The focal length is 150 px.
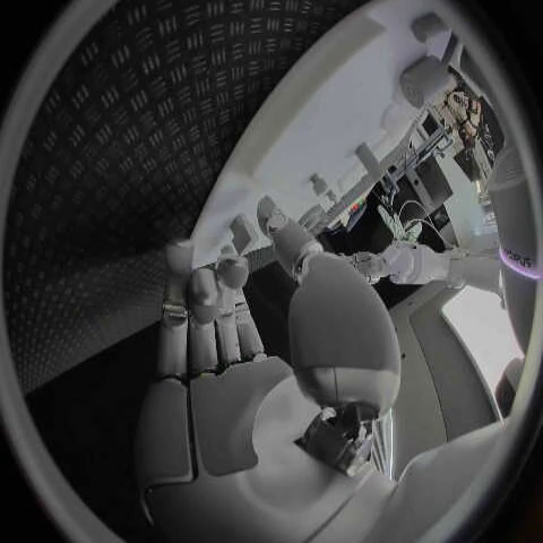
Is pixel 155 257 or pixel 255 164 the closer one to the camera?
pixel 255 164

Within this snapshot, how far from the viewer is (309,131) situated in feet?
0.246

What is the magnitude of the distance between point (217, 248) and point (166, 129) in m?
0.118

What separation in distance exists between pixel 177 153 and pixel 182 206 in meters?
0.036

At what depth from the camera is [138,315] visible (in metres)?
0.148

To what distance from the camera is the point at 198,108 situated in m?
0.050

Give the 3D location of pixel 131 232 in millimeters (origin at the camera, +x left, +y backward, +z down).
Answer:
(85, -72, -19)

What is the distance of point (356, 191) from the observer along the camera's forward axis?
0.477m

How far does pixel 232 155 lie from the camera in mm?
81

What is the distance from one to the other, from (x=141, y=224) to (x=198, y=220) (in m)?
0.044

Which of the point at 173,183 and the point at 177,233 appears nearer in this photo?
the point at 173,183

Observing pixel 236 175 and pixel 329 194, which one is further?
pixel 329 194

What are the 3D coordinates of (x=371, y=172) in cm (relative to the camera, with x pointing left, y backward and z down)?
(-11.5, -13.1, -8.7)

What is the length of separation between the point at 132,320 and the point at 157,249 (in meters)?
0.115

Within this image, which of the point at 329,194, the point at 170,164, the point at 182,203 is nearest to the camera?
the point at 170,164

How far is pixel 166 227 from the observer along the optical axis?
95 millimetres

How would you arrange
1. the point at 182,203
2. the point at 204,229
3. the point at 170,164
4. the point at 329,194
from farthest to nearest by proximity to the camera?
the point at 329,194 → the point at 204,229 → the point at 182,203 → the point at 170,164

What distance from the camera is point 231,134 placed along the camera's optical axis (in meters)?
0.072

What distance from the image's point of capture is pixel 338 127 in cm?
8.4

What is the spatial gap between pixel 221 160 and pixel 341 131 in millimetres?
91

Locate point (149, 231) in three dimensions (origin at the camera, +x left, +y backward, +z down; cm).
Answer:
(8.0, -8.4, -2.2)

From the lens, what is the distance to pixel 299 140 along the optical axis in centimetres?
7.8

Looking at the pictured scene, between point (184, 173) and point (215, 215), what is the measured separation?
4.2 cm
